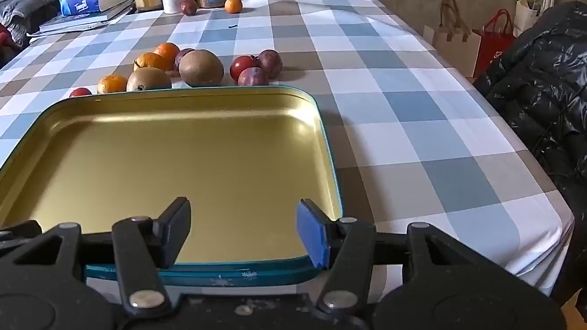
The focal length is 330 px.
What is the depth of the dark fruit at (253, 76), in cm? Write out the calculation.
Physical size ≈ 3.2 cm
Edges: (239, 76), (267, 76)
Size in pixels = 267 - 239 = 28 px
Distance from the camera = focal length * physical size / size in pixels = 330 * 3.2 / 28 = 37.7 cm
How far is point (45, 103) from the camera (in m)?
0.431
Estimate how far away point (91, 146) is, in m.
0.332
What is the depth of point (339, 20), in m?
0.607
